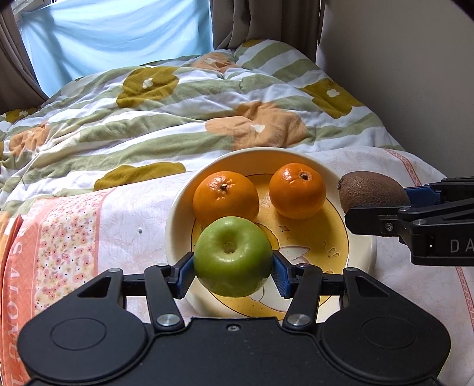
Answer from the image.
A person stands in front of the camera, facing it. Which of their hands, left or right, is nearer to the kiwi?
Options: left | right
left
Is it false that the white bowl located at x=320, y=239 sits right of the photo's centre?
Options: no | yes
no
Which is nearer to bumping into the top border of the picture: the kiwi or the green apple?
Options: the kiwi | the green apple
the kiwi
If this photo were turned upside down, would the green apple show up to the left or right of the kiwi?
Options: right | left
right
